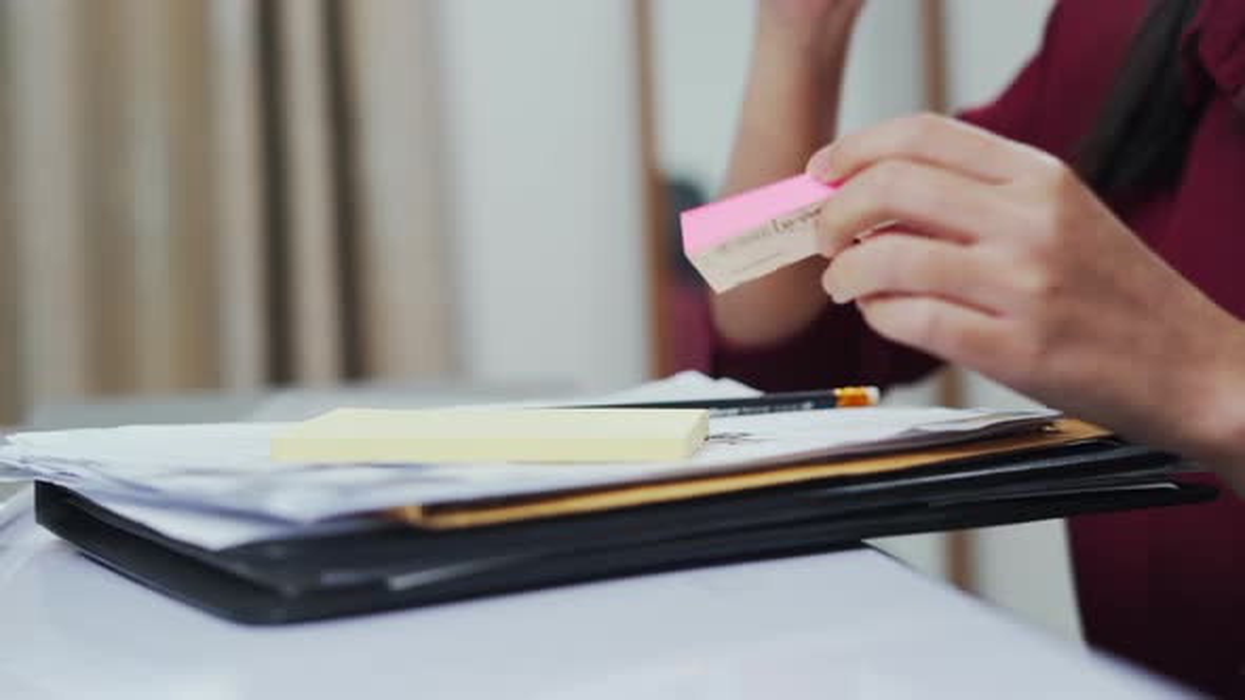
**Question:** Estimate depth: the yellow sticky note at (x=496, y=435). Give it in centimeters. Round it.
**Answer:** 47 centimeters or so.

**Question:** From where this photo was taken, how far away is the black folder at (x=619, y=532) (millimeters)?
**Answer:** Around 441 millimeters.

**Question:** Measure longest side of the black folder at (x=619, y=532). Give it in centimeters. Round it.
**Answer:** That's around 29 centimeters.

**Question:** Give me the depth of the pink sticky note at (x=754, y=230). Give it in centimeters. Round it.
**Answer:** Approximately 51 centimeters.

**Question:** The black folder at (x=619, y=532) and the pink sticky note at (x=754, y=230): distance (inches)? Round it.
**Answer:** The distance is about 5 inches.

